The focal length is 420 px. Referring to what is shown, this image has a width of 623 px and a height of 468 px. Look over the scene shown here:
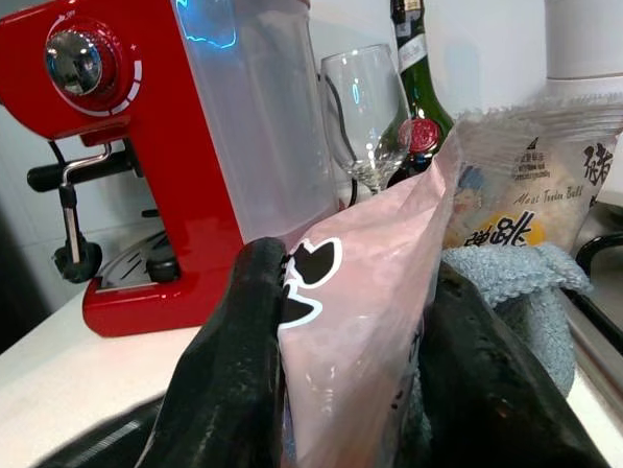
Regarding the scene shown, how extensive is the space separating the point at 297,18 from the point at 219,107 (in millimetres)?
104

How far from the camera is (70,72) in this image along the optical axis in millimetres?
293

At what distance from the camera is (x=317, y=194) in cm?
36.3

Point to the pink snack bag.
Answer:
(373,322)

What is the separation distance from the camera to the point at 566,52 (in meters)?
0.30

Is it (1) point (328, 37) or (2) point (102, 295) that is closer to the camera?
(2) point (102, 295)

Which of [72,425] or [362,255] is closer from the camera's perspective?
[362,255]

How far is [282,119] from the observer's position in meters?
0.33

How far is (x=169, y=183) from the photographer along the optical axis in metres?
0.34

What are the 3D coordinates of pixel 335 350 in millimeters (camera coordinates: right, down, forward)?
(3, 17, 63)

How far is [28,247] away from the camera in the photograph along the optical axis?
63.5 cm

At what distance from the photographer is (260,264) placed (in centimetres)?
8.3

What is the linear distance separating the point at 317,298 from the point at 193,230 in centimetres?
29.5

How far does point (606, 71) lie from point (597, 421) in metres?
0.22

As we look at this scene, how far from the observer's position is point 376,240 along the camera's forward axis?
0.07 m

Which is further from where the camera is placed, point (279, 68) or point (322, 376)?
point (279, 68)

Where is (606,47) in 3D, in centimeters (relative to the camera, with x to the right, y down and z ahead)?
(19.1, -12.0, 26.8)
